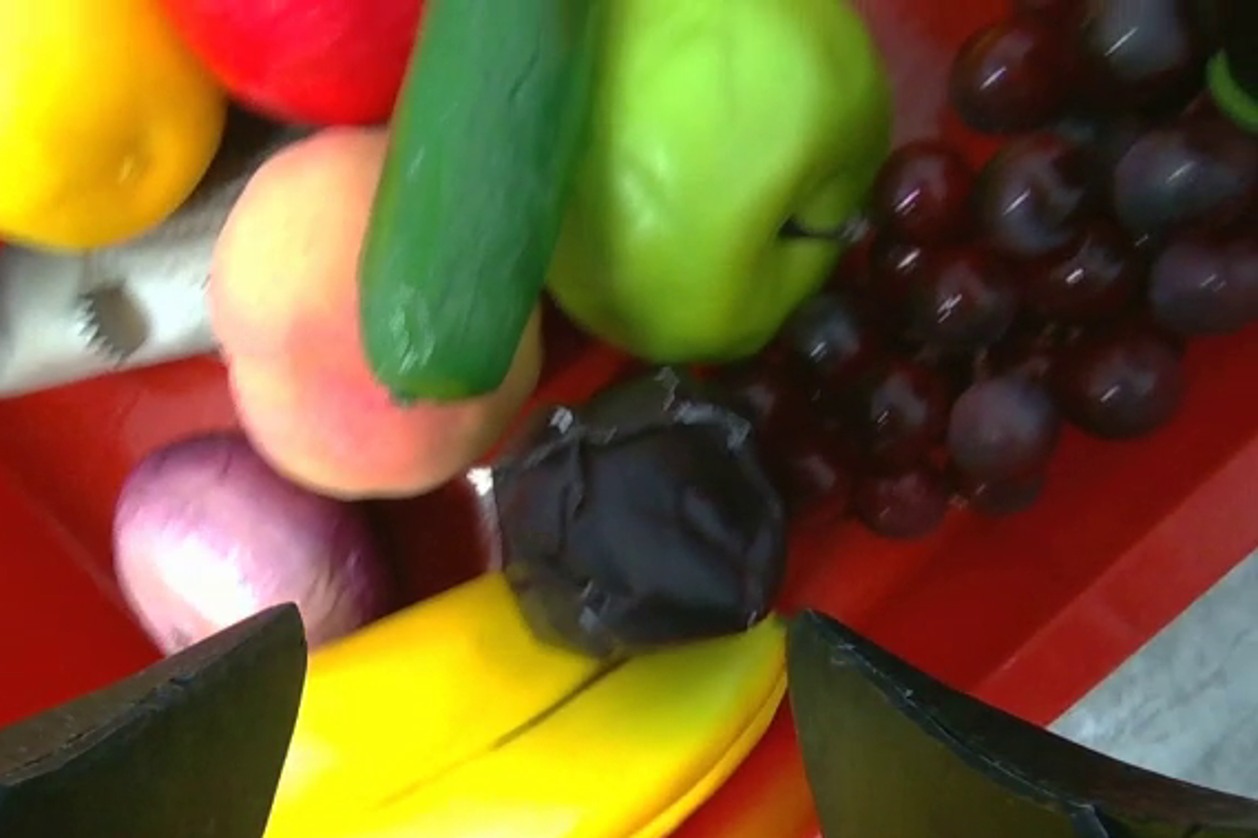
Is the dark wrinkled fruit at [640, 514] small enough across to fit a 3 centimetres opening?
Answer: no
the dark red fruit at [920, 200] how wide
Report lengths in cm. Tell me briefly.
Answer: Just about 1.7 centimetres.
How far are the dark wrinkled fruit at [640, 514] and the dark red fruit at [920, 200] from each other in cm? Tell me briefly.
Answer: Somewhere around 8.0 centimetres.
